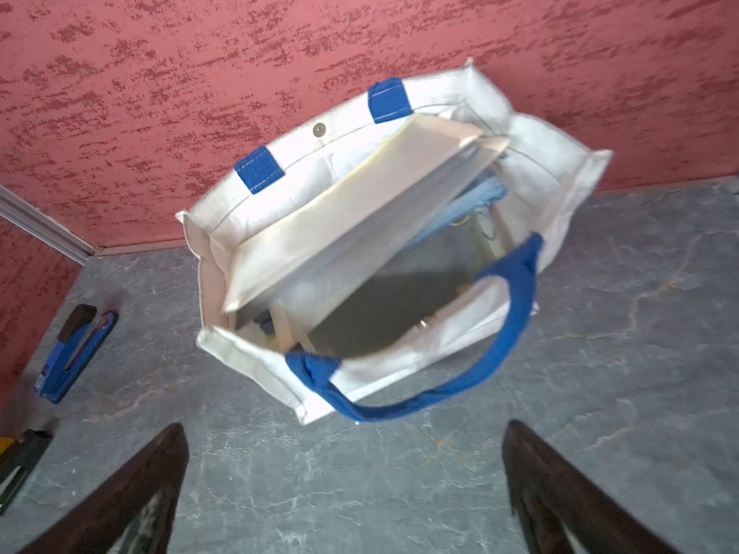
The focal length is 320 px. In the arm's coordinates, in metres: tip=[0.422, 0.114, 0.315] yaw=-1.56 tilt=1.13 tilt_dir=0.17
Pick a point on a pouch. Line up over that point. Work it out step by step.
Pouch: pixel (478, 199)
Where the gripper would land: (429, 499)
Gap right in the image: about 0.079 m
Gap up in the image: about 0.159 m
Image right, in the arm's axes = (cos(yaw), sin(yaw)) = (cos(-1.56), sin(-1.56)) = (0.011, -1.000)
Image up, in the arm's axes = (-sin(yaw), cos(yaw)) = (1.000, 0.011)
Move = gap right * image right + gap up * image up = 0.079 * (0.011, -1.000) + 0.159 * (1.000, 0.011) = (0.160, -0.077) m
New position = tip + move = (0.422, 0.114) + (0.160, -0.077) = (0.582, 0.037) m
Length of the move = sqrt(0.160^2 + (-0.077)^2) = 0.178 m
Already lined up (within 0.02 m)? 0.178 >= 0.02, so no
